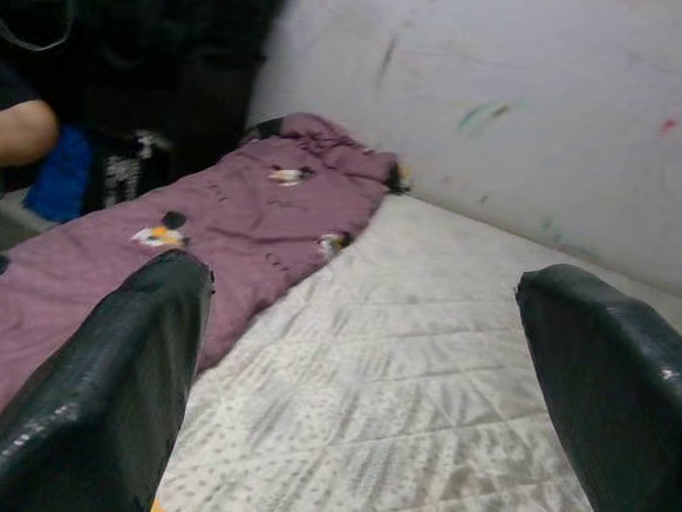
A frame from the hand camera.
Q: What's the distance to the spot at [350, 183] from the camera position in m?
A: 1.303 meters
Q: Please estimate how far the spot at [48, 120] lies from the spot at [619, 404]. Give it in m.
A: 1.176 meters
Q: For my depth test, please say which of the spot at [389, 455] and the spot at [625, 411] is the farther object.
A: The spot at [389, 455]
